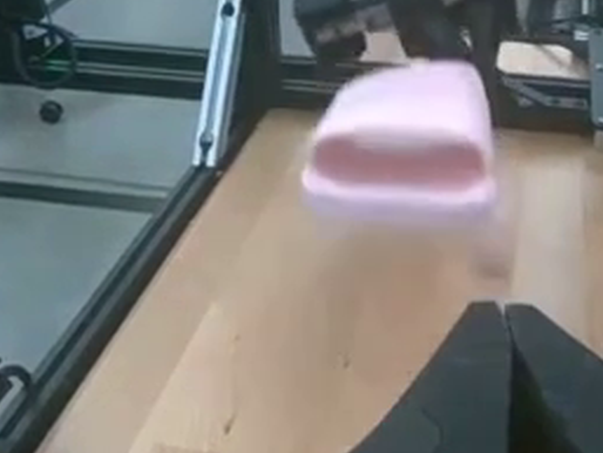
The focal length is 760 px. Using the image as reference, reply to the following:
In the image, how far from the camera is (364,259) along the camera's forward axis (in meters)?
0.526

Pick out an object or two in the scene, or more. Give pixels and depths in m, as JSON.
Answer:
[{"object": "lifted slide", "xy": [400, 137], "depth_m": 0.372}]

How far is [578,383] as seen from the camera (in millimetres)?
79

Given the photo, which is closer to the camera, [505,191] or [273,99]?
[505,191]

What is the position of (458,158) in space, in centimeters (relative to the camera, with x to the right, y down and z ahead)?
(7.8, -3.3, 36.8)

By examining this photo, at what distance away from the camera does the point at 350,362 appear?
0.448 metres

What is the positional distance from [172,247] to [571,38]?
46.6 cm

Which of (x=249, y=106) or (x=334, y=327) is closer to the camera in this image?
(x=334, y=327)

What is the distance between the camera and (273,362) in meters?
0.455

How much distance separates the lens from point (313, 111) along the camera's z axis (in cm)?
70.5

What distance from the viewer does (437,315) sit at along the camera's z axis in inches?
18.59

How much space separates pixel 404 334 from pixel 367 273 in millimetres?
65

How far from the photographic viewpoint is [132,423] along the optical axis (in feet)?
1.403

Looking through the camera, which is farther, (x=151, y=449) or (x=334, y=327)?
(x=334, y=327)

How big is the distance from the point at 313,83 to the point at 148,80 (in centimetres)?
15.4

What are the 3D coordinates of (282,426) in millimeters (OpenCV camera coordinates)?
(-8, 107, 414)

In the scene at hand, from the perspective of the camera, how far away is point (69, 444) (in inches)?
16.55

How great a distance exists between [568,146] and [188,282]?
33.3 cm
